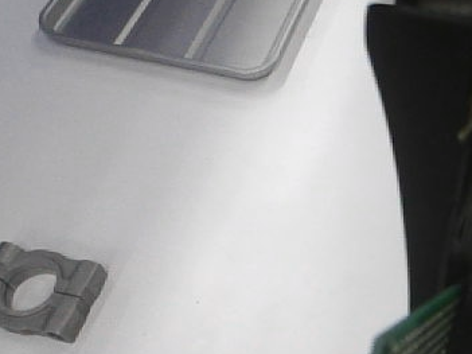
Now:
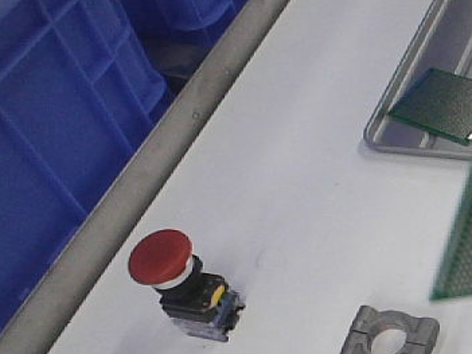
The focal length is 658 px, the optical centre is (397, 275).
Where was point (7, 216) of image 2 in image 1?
out of view
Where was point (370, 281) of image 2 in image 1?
[24, 210]
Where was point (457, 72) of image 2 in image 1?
out of view
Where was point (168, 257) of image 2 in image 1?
out of view
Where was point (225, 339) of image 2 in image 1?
out of view
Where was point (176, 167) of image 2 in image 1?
out of view
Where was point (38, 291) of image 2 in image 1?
out of view
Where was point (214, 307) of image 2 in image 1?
out of view
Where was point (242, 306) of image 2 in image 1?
out of view
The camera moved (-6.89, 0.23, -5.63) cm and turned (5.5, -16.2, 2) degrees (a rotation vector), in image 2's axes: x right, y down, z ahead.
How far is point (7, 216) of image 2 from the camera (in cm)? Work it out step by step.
Same point in image 1: out of view, so can't triangulate
Estimated depth ~ 43.0 cm
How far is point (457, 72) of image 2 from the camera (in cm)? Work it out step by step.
Same point in image 1: out of view, so can't triangulate
Estimated depth ~ 52.8 cm
